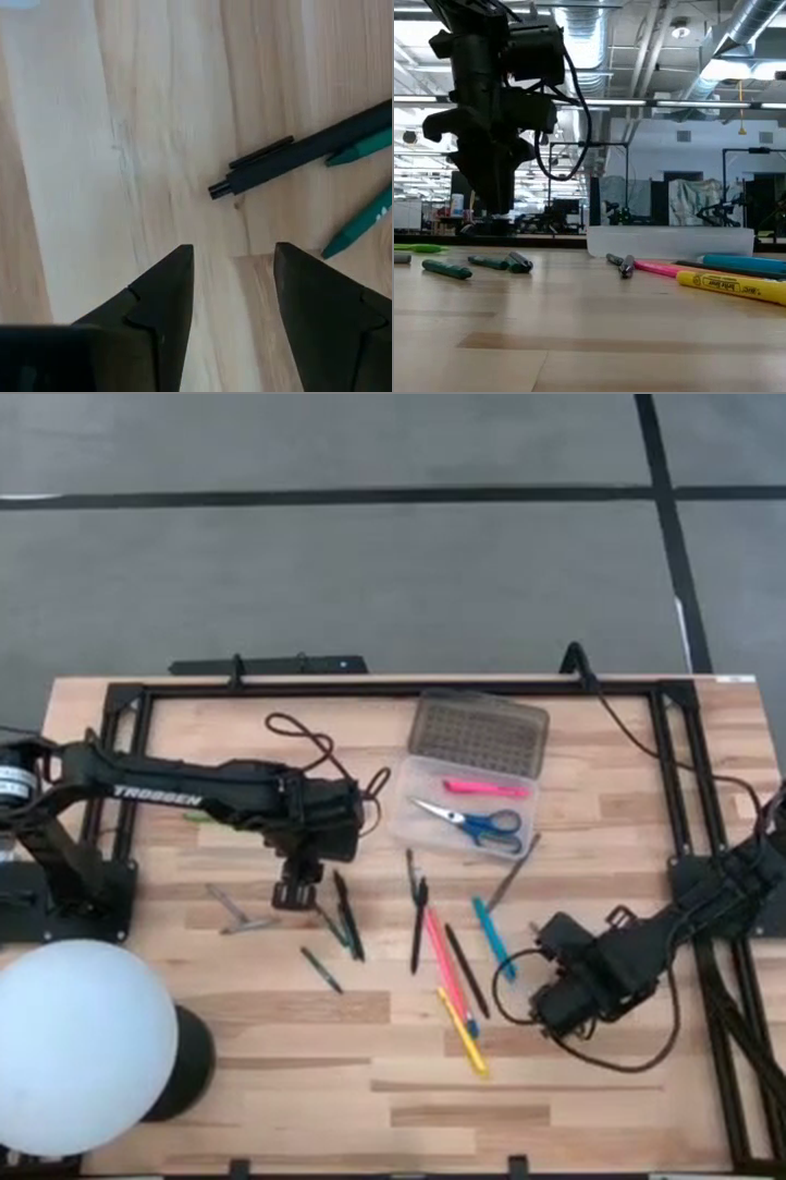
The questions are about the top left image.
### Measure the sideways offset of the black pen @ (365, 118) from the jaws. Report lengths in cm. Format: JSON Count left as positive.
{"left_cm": -5.6}

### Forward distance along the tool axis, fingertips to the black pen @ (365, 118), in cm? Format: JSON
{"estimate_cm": 5.1}

